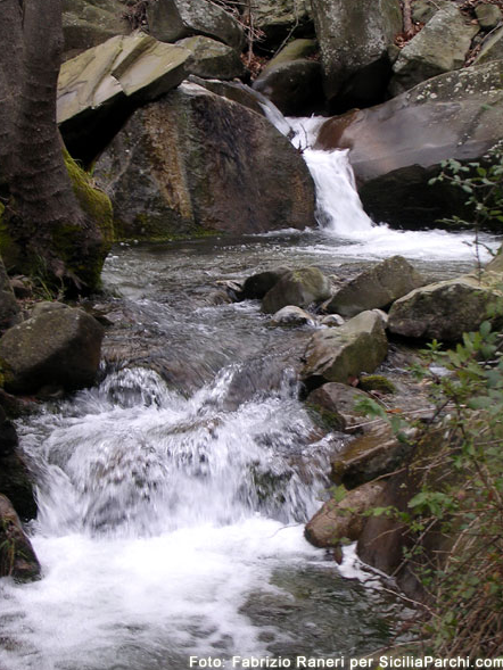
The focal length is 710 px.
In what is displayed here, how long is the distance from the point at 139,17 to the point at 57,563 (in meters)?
13.1

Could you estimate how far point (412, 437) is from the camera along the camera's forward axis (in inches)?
139

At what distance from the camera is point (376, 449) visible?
3828 mm

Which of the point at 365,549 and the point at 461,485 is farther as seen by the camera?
the point at 365,549

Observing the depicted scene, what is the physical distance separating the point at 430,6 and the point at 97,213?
36.5 feet

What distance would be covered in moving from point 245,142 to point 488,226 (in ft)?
12.3

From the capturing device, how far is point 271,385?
4997 millimetres

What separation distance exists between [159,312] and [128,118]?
468 cm

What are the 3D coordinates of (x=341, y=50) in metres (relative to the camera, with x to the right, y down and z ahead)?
(1.58, -4.98, 12.50)

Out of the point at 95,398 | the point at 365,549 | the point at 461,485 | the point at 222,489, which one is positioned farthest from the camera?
the point at 95,398

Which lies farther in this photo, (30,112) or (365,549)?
(30,112)

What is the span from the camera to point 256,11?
602 inches

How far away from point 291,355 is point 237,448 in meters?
1.30

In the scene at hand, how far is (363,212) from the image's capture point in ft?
36.5

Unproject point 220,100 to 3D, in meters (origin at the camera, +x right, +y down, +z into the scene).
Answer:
(-0.46, -3.46, 10.53)

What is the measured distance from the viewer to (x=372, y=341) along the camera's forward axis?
16.8 feet

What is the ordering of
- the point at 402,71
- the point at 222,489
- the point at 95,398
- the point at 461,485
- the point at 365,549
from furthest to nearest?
1. the point at 402,71
2. the point at 95,398
3. the point at 222,489
4. the point at 365,549
5. the point at 461,485

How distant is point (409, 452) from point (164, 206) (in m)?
7.12

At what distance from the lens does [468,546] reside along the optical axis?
7.58 feet

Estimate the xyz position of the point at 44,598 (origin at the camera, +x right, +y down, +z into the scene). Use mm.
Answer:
(-880, 1124, 3046)

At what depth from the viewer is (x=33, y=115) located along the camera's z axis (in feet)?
17.9

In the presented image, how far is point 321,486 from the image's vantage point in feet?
12.9

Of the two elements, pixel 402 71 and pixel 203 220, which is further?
pixel 402 71
